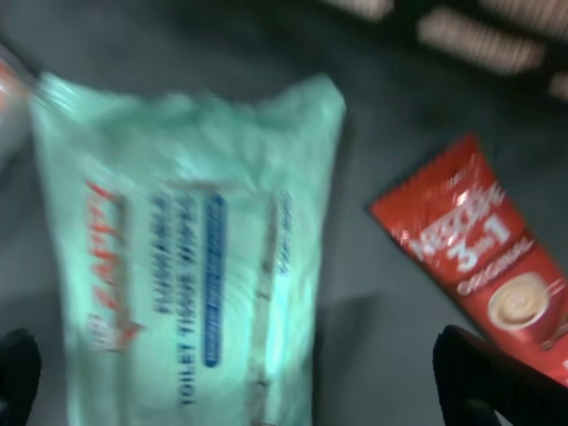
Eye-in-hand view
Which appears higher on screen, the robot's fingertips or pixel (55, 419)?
The robot's fingertips
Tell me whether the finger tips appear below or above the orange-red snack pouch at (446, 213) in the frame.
Below
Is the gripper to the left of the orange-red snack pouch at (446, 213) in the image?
Yes
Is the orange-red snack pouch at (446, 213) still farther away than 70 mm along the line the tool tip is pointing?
No
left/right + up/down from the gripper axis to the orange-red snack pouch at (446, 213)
Right by 62 mm and up by 23 mm
